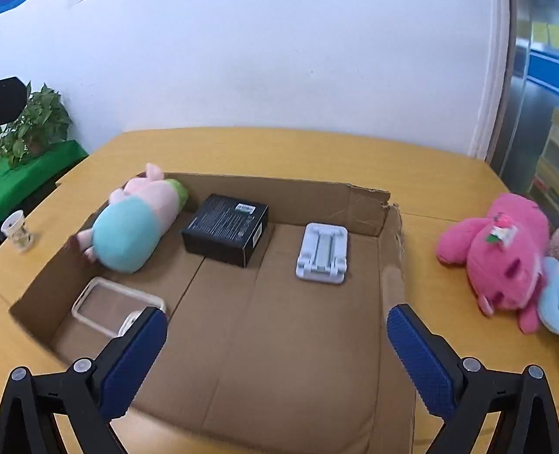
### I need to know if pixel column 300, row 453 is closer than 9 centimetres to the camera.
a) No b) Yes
a) No

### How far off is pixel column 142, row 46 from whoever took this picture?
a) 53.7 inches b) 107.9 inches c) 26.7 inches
c) 26.7 inches

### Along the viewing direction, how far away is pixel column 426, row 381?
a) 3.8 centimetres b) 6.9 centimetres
b) 6.9 centimetres

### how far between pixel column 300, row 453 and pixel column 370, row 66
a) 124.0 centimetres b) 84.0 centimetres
b) 84.0 centimetres

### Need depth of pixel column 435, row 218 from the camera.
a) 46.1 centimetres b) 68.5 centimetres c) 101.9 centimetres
a) 46.1 centimetres

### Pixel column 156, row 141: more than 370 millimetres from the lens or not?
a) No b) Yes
b) Yes

